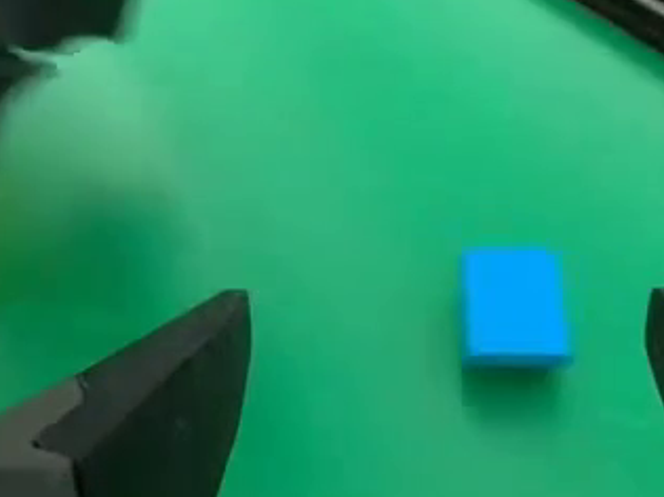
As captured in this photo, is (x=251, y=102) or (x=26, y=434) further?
(x=251, y=102)

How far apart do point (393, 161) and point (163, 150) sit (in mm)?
101

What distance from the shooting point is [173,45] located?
1.165ft

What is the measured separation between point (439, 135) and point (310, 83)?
0.073m

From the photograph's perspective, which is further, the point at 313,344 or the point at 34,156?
the point at 34,156

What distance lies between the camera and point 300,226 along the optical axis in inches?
10.36

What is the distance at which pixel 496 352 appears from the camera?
0.193 m

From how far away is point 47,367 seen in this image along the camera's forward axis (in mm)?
234

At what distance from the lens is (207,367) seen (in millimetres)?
88

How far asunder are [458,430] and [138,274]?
5.08 inches

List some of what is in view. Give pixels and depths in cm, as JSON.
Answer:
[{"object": "small blue block", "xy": [515, 306], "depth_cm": 20.0}]

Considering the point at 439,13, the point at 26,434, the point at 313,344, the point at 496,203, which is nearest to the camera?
the point at 26,434

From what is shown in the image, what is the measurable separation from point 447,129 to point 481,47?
0.209ft

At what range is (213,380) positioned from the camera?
0.090 meters

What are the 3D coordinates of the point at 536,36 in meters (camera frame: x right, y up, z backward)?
(0.101, 0.105, -0.324)

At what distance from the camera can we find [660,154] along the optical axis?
0.263 metres

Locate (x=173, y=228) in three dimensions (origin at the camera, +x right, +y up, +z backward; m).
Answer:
(-0.061, 0.008, -0.270)

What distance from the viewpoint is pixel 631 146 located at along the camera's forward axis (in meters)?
0.268
